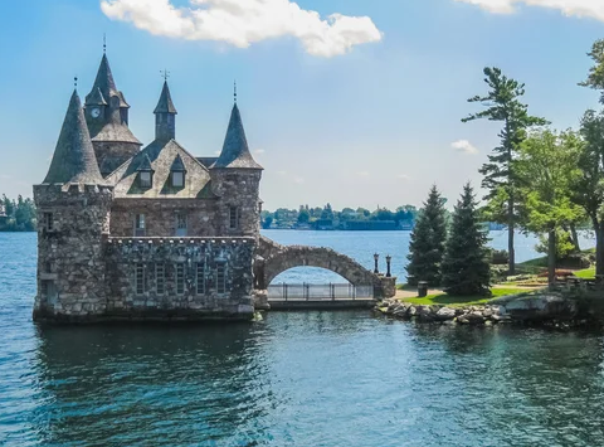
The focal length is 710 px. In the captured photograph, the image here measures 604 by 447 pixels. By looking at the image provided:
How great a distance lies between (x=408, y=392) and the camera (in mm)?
29362

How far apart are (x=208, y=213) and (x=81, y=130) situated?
35.0ft

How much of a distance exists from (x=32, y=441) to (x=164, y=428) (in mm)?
4327

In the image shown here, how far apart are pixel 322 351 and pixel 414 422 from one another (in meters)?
10.8

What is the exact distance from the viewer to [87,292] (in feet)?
139

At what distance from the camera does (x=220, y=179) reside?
49280 mm

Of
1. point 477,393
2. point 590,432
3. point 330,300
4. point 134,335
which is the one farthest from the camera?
point 330,300

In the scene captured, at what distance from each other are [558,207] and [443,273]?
30.4 ft

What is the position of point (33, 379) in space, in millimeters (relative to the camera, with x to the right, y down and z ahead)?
(-11655, 6768, 30580)

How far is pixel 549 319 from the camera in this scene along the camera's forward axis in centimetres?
4441

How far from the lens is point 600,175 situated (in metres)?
51.5

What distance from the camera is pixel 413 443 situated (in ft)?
78.2

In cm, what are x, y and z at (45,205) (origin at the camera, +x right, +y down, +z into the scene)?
(-1529, -105, 4199)

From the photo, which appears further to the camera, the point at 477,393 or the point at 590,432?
the point at 477,393

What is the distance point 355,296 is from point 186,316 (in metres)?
13.1

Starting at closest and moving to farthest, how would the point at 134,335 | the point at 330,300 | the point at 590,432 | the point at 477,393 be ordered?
the point at 590,432 → the point at 477,393 → the point at 134,335 → the point at 330,300

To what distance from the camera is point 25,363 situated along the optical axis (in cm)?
3344

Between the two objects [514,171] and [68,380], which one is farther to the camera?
[514,171]

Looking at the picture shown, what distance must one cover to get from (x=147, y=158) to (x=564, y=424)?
35141 mm

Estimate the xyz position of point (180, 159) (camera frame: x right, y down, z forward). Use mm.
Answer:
(-8846, -4674, 51318)

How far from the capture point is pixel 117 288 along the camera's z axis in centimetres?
4356

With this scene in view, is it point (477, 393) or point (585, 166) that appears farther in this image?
point (585, 166)

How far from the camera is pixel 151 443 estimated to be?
23106mm
